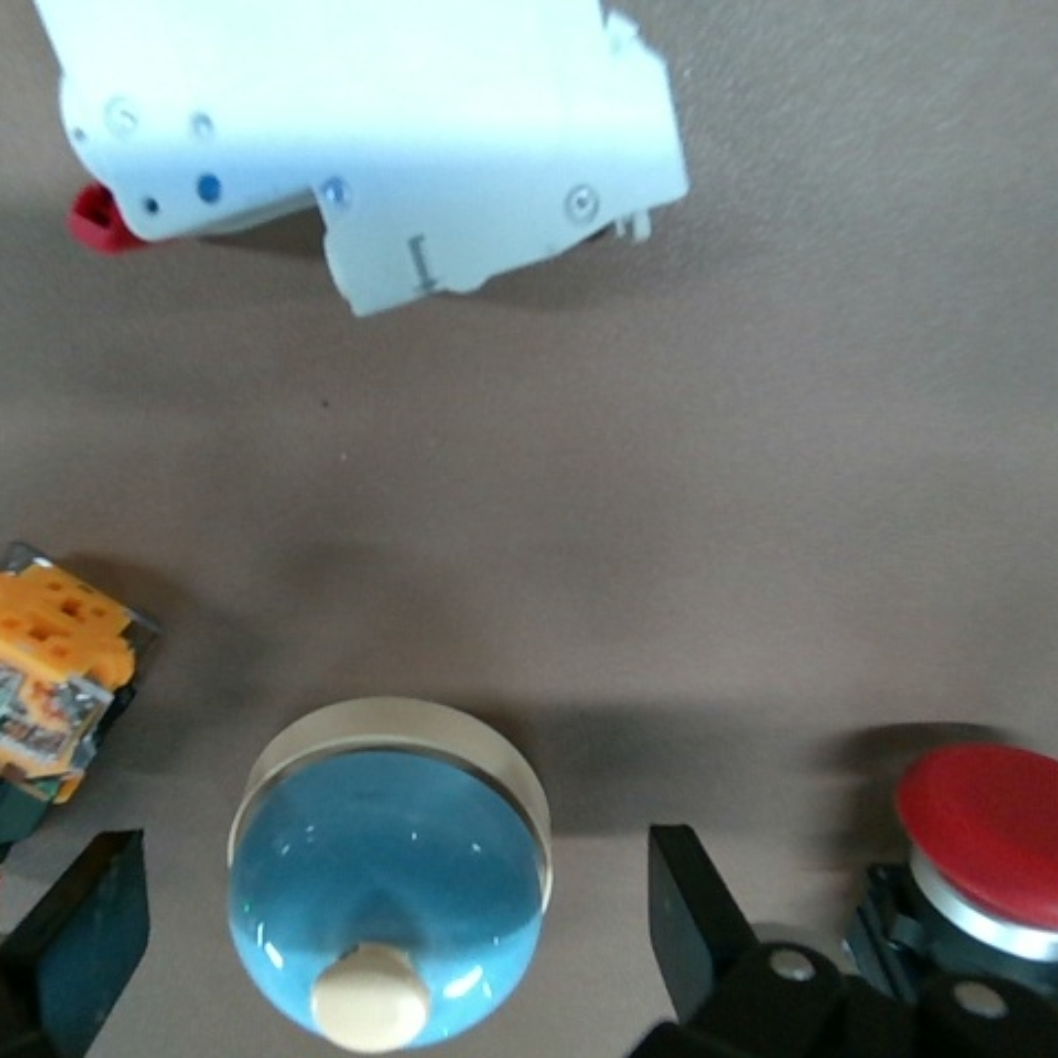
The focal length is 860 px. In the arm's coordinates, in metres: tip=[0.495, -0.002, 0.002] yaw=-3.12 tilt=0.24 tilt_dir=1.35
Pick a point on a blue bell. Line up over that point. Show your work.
Blue bell: pixel (386, 882)
Where the gripper would land: (396, 843)
Offset right in the picture ≈ 0.000 m
Offset up in the picture ≈ 0.010 m (as if seen from straight overhead; perspective puts the point's pixel below the landing spot)
Picture right, in the arm's axes = (cos(yaw), sin(yaw)) = (cos(-3.12), sin(-3.12)) = (-1.000, -0.022)
Picture up, in the arm's axes = (-sin(yaw), cos(yaw)) = (0.022, -1.000)
Move = offset right * picture right + offset up * picture up = 0.000 * (-1.000, -0.022) + 0.010 * (0.022, -1.000) = (0.000, -0.010) m
Target = tip + move = (0.495, -0.002) + (0.000, -0.010) = (0.495, -0.012) m
Distance to move = sqrt(0.000^2 + (-0.010)^2) = 0.010 m
Already lined up (within 0.02 m)? 0.010 < 0.02, so yes
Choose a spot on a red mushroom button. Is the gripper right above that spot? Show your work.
Red mushroom button: pixel (1019, 849)
Where the gripper would land: (396, 843)
Offset right in the picture ≈ 0.101 m
Offset up in the picture ≈ 0.019 m
Picture right, in the arm's axes = (cos(yaw), sin(yaw)) = (cos(-3.12), sin(-3.12)) = (-1.000, -0.022)
Picture up, in the arm's axes = (-sin(yaw), cos(yaw)) = (0.022, -1.000)
Move = offset right * picture right + offset up * picture up = 0.101 * (-1.000, -0.022) + 0.019 * (0.022, -1.000) = (-0.101, -0.021) m
Target = tip + move = (0.495, -0.002) + (-0.101, -0.021) = (0.394, -0.023) m
Distance to move = sqrt((-0.101)^2 + (-0.021)^2) = 0.103 m
Lined up (within 0.02 m)? 0.103 >= 0.02, so no
